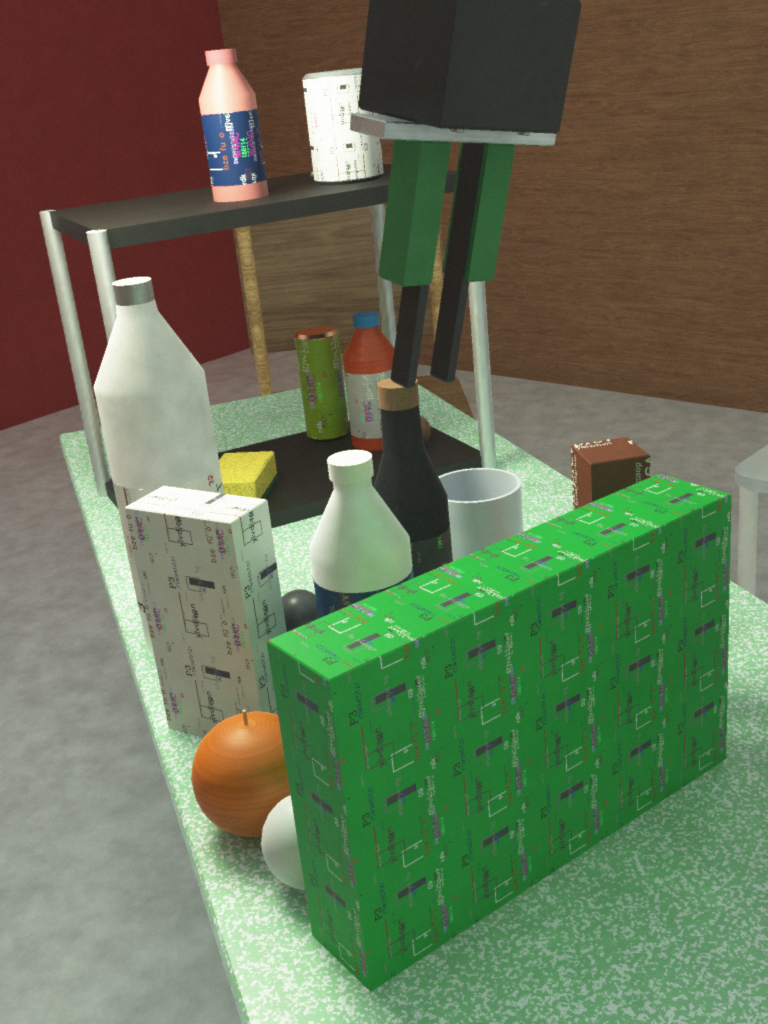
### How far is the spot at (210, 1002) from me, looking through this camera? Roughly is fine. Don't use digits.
One hundred forty-eight centimetres.

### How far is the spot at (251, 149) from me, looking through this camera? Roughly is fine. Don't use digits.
One hundred thirteen centimetres.

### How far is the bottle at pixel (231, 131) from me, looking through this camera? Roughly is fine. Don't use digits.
One hundred twelve centimetres.

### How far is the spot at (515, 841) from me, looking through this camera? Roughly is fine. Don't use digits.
Sixty-four centimetres.

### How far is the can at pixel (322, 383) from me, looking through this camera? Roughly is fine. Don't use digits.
One hundred thirty-seven centimetres.

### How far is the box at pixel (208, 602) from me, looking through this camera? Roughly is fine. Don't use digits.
Seventy-nine centimetres.

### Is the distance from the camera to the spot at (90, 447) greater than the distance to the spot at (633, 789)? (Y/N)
Y.

